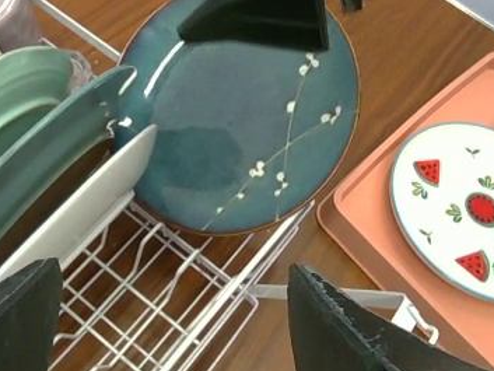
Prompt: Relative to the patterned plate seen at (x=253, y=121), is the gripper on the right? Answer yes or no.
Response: No.

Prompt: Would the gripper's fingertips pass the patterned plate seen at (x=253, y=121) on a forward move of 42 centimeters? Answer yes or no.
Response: Yes.

